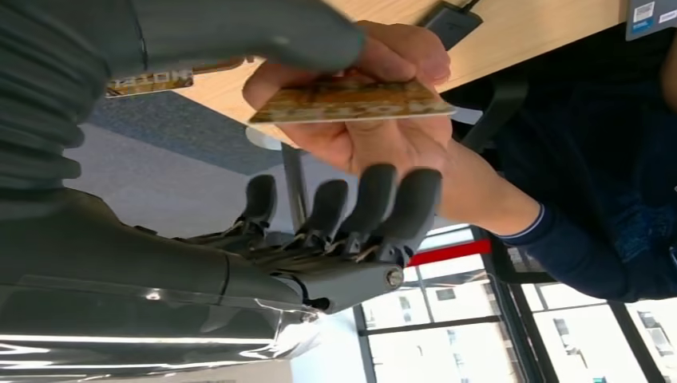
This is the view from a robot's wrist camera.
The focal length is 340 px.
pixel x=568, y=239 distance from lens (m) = 0.51
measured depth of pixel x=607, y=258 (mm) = 527
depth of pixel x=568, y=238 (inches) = 20
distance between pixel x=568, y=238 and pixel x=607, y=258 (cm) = 8
